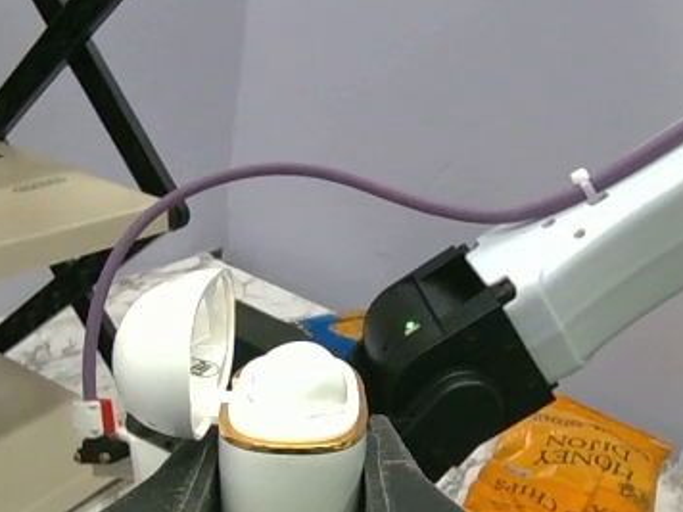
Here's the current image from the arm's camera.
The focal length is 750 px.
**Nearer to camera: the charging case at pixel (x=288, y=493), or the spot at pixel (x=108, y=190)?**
The charging case at pixel (x=288, y=493)

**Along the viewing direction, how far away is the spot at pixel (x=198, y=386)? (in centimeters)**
Around 12.3 cm

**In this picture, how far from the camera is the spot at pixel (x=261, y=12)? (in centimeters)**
Around 98.1 cm

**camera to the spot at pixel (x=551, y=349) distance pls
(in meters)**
Around 0.310 m

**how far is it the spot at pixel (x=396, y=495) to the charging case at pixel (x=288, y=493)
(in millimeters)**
Around 16 mm

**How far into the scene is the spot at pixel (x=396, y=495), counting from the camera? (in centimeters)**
Around 9.7 cm

